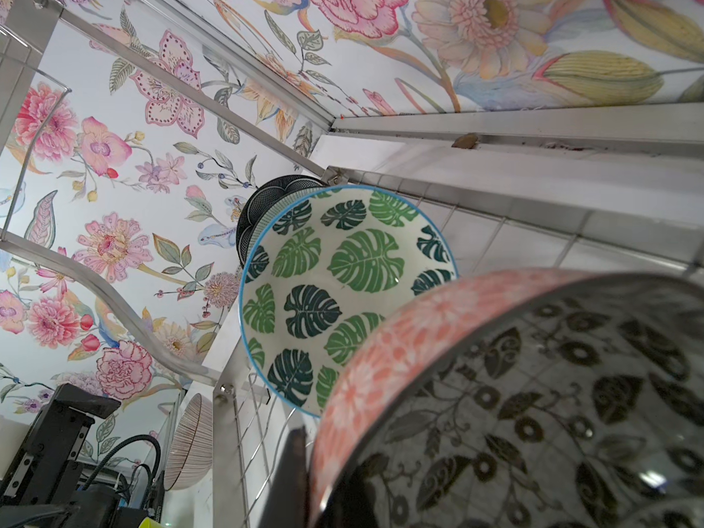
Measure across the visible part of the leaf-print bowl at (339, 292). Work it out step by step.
Real span ≈ 11.7 cm
Edge pixels: (250, 358), (406, 200)
Apparent span = √((406 − 250)² + (358 − 200)²) = 222 px
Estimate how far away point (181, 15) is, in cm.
64.0
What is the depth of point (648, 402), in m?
0.10
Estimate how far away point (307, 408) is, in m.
0.19
